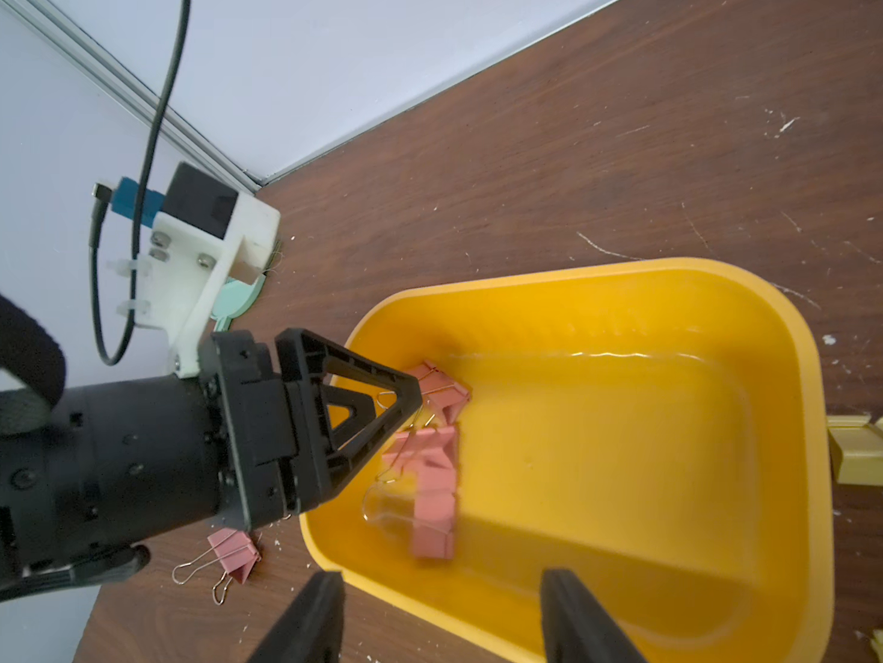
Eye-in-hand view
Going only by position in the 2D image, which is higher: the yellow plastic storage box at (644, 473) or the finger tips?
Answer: the yellow plastic storage box at (644, 473)
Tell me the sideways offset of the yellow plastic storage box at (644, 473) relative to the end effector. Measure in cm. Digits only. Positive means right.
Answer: 11.6
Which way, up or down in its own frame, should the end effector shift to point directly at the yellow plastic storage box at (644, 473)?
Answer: down
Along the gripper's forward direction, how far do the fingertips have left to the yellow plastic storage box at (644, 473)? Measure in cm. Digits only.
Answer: 10.6
